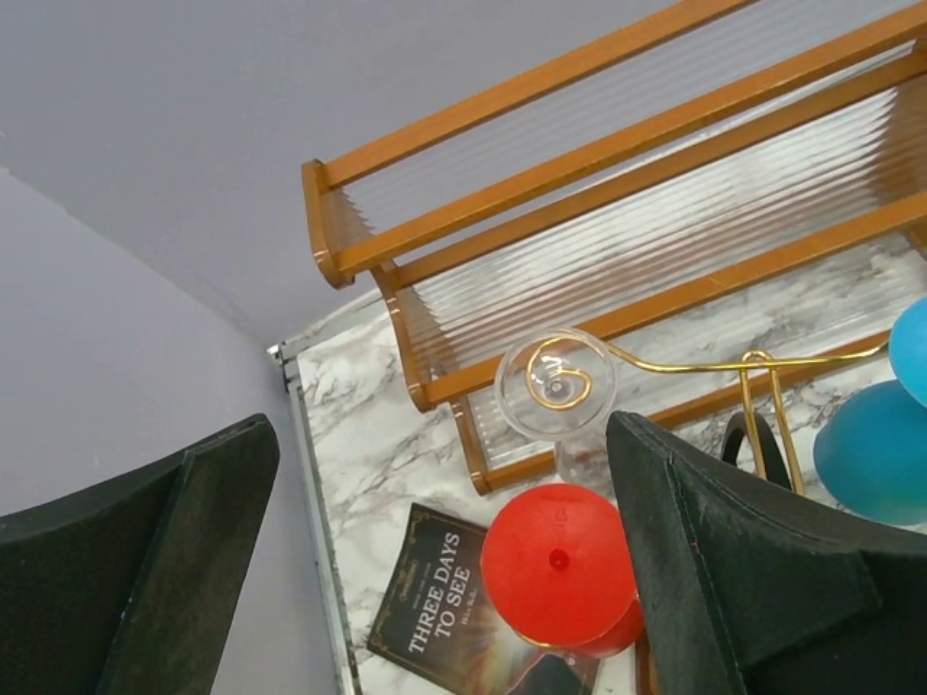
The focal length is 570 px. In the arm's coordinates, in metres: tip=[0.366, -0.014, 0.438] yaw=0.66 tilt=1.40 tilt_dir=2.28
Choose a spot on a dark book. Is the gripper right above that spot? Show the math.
Dark book: at (439, 629)
Spot straight below the gripper: (548, 543)
Gap right in the image: about -0.150 m
Gap up in the image: about -0.016 m
Image right, in the arm's axes = (cos(yaw), sin(yaw)) = (cos(0.66), sin(0.66)) = (0.790, 0.613)
Image up, in the arm's axes = (-sin(yaw), cos(yaw)) = (-0.613, 0.790)
Move = gap right * image right + gap up * image up = -0.150 * (0.790, 0.613) + (-0.016) * (-0.613, 0.790) = (-0.109, -0.105) m
Target = tip + move = (0.366, -0.014) + (-0.109, -0.105) = (0.257, -0.119) m
Distance to move = sqrt((-0.109)^2 + (-0.105)^2) = 0.151 m
Lined up (within 0.02 m)? 0.151 >= 0.02, so no
